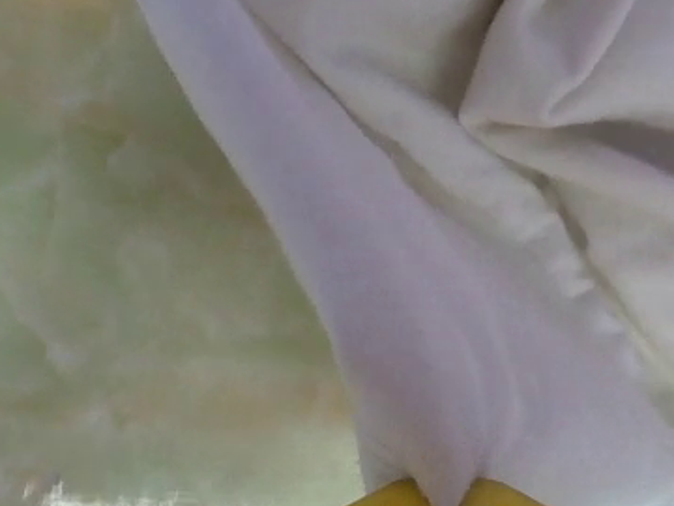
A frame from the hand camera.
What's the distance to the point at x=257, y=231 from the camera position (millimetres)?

210 mm from the camera.

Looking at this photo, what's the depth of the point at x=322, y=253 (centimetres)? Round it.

I'd estimate 12 cm.

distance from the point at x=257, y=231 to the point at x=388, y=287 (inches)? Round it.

4 in

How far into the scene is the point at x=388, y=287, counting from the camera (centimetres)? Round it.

12 cm.

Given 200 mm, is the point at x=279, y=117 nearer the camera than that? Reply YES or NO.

YES

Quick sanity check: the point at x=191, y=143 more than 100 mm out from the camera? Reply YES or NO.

YES

